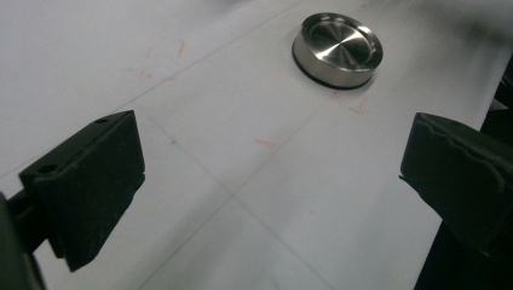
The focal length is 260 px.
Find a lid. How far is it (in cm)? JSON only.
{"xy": [336, 50], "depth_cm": 20.8}
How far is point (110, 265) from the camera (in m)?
0.125
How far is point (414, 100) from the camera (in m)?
0.222
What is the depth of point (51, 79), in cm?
17.0
